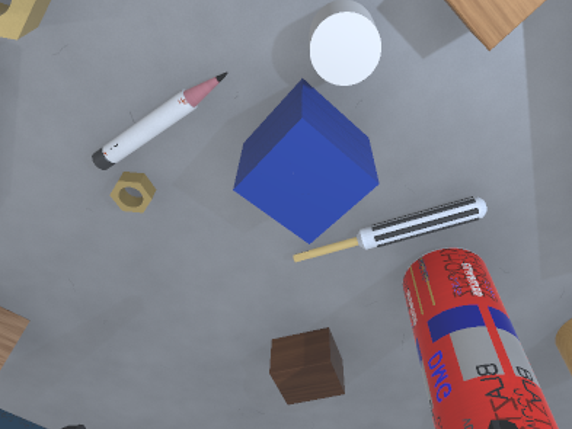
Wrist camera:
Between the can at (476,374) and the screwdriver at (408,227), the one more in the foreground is the can.
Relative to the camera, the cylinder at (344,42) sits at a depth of 20.5 cm.
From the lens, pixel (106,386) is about 38.1 cm away.
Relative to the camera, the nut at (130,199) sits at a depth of 27.5 cm.
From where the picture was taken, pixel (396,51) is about 22.8 cm away.
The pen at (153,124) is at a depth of 24.3 cm.
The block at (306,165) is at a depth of 21.1 cm.
